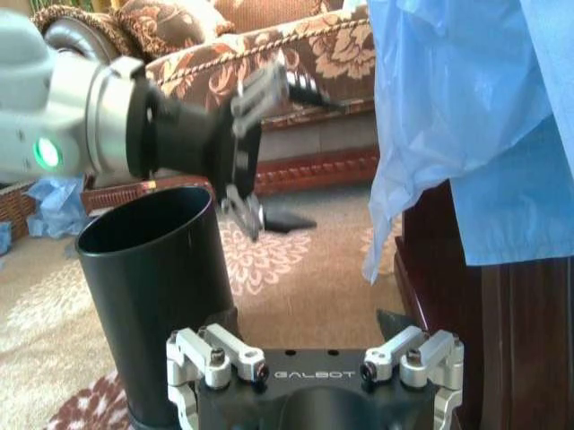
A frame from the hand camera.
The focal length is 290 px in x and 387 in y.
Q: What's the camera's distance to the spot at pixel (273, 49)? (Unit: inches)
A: 33.7 inches.
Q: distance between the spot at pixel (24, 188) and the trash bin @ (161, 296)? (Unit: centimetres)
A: 140.4 centimetres.
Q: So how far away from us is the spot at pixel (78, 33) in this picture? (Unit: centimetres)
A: 95.3 centimetres.
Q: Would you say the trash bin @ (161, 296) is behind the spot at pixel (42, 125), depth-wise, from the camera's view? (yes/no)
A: Yes.
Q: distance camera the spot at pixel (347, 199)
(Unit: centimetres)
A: 108.6 centimetres.
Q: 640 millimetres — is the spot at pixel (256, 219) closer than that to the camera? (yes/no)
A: Yes.
